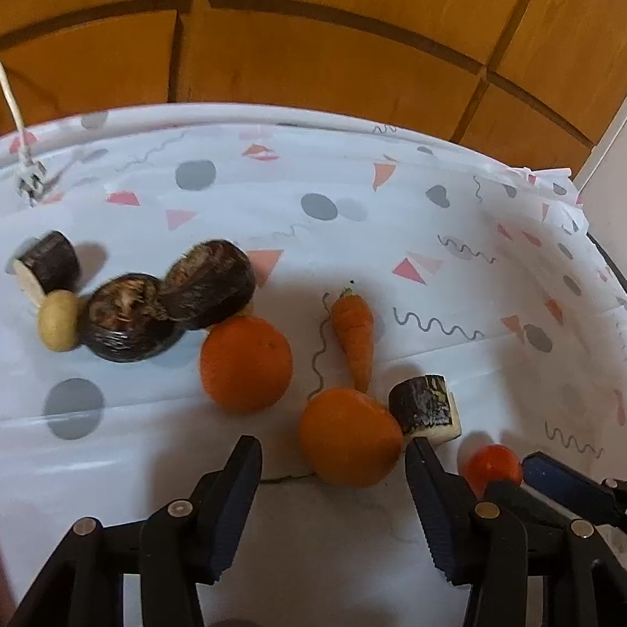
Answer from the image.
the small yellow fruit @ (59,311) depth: 0.114 m.
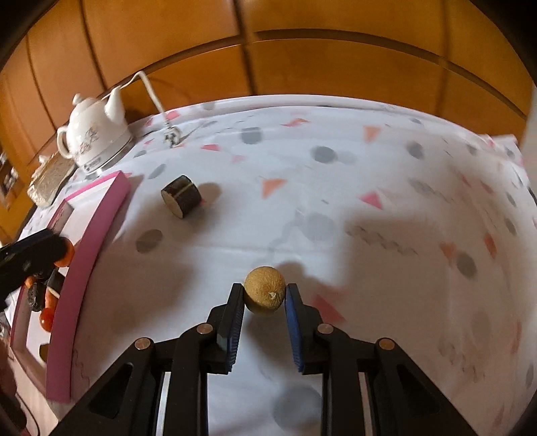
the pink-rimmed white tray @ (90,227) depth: 0.168 m.
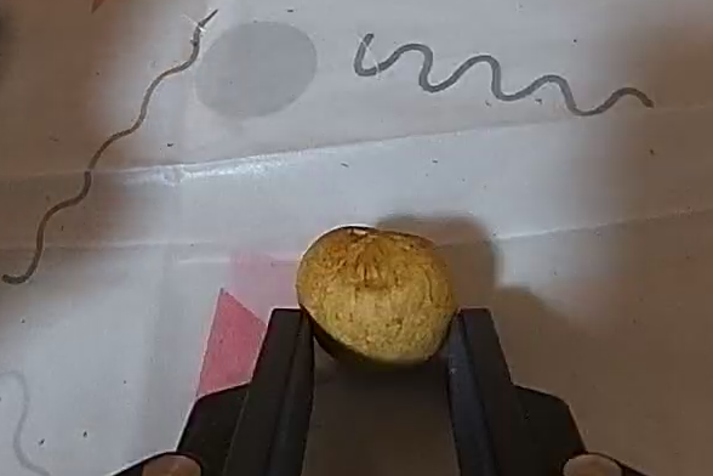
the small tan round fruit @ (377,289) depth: 0.116 m.
